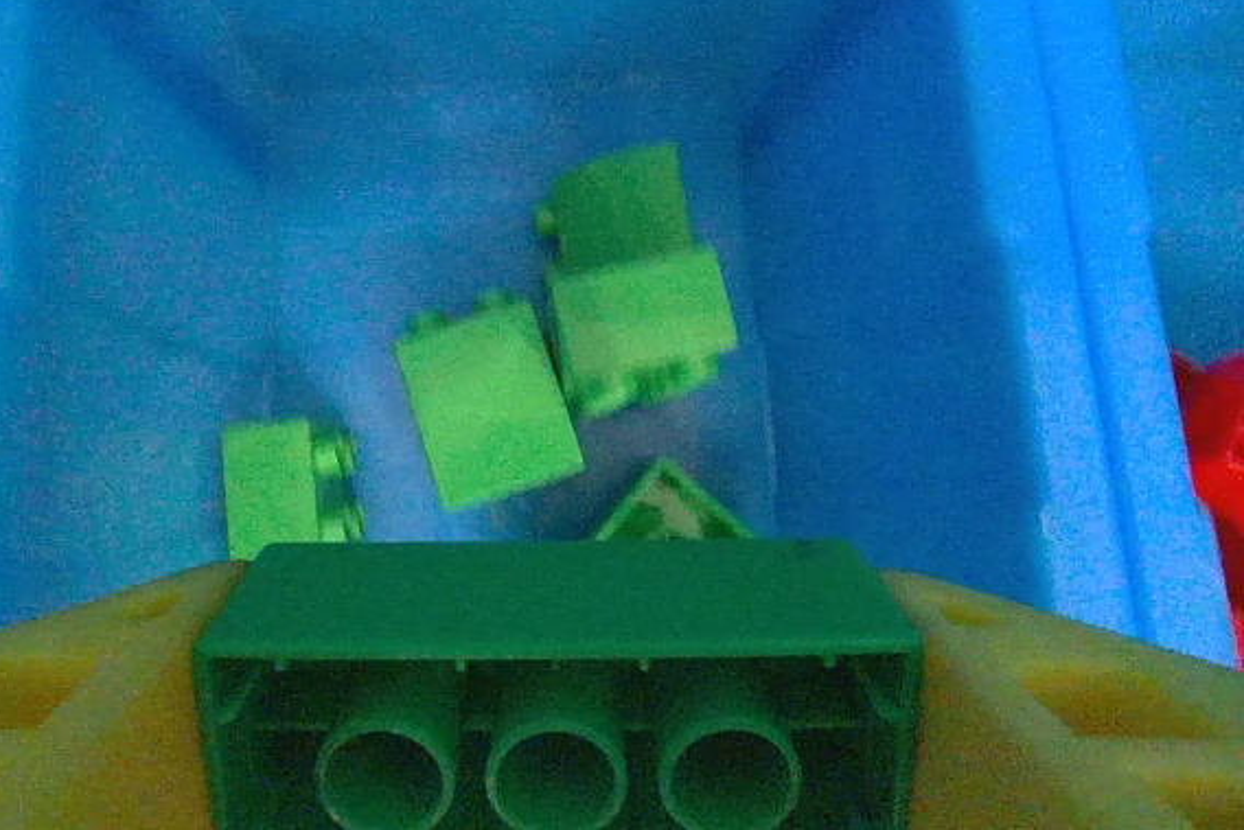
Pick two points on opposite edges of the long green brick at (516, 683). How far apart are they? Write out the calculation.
True size ≈ 6.4 cm
Opposite edges: (198, 683), (923, 683)
Apparent size = 923 - 198 = 725 px
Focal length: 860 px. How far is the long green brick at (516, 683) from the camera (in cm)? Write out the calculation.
Depth = focal length * true size / apparent size = 860 * 6.4 / 725 = 7.6 cm
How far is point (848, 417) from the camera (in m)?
0.17
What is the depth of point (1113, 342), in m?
0.11
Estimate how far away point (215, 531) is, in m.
0.18
